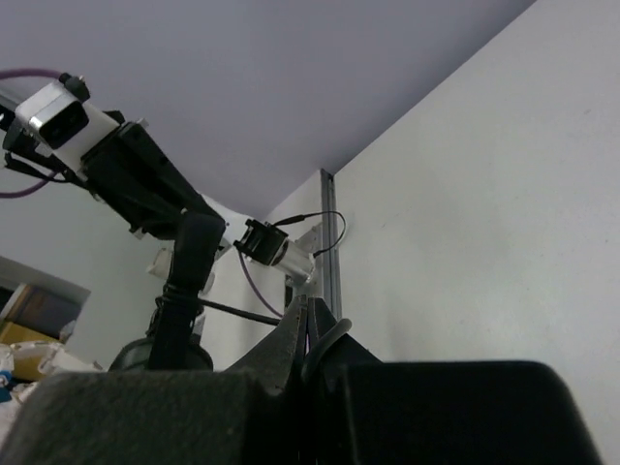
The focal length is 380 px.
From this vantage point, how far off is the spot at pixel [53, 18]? Approx. 718 mm
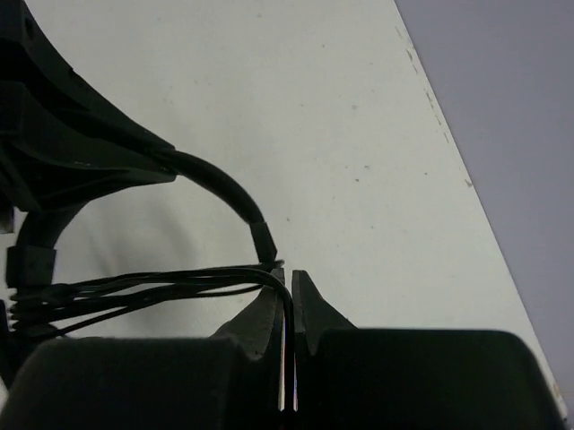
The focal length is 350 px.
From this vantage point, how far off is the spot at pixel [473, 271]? Approx. 563 mm
